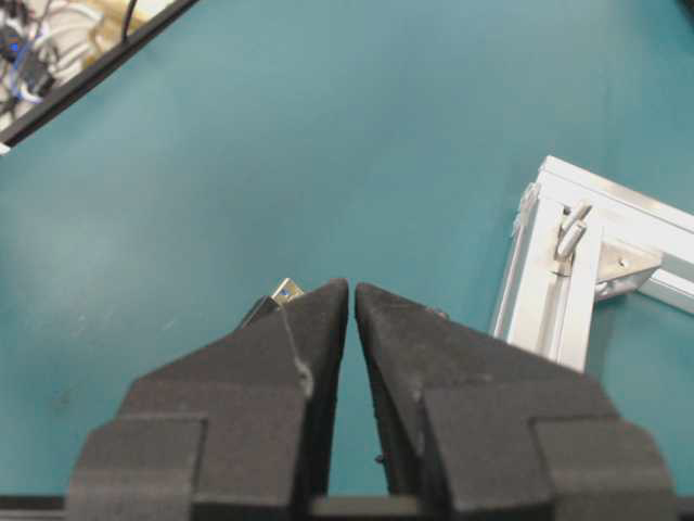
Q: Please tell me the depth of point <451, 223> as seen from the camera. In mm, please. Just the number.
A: 316
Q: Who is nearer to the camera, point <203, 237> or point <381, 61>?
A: point <203, 237>
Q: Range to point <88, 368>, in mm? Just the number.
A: 232
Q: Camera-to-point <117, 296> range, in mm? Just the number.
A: 252
